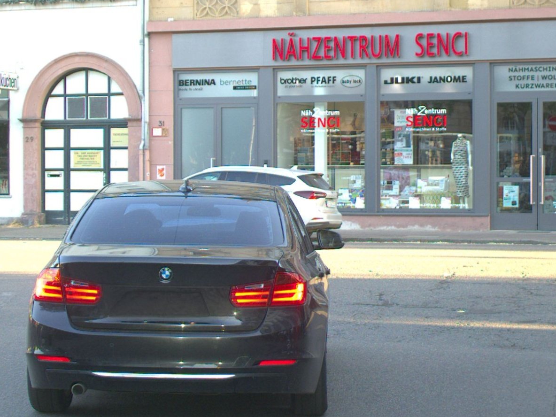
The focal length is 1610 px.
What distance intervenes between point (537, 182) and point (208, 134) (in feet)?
24.9

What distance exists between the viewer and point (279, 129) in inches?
1402

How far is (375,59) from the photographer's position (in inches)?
1364

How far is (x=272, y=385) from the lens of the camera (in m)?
8.69

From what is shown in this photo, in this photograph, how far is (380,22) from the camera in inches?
1357

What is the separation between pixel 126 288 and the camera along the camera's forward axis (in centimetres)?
878

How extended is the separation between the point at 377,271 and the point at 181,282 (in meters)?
12.7

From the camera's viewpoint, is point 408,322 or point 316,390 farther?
point 408,322

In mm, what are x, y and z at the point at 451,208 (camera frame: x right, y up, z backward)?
(3757, 10, -34826)

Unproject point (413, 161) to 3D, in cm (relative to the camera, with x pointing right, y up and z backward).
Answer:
(297, 103, -3530)

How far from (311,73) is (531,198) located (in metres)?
5.63

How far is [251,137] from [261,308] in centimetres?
2710

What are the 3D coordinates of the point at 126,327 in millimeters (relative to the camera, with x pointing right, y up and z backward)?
(-833, -649, -8830)

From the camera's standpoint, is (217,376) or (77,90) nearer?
(217,376)

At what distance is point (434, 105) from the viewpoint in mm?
38219

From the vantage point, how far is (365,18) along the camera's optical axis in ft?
113

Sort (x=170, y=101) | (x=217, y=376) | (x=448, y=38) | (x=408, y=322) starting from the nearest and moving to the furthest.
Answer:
(x=217, y=376)
(x=408, y=322)
(x=448, y=38)
(x=170, y=101)

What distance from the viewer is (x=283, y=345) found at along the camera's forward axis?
8.87 metres

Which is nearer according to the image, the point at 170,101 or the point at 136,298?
the point at 136,298

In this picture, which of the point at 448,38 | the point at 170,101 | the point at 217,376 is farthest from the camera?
the point at 170,101

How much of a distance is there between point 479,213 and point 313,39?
527 centimetres

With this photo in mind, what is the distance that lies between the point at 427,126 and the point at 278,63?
3.64 metres

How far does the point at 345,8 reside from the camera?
3497 centimetres
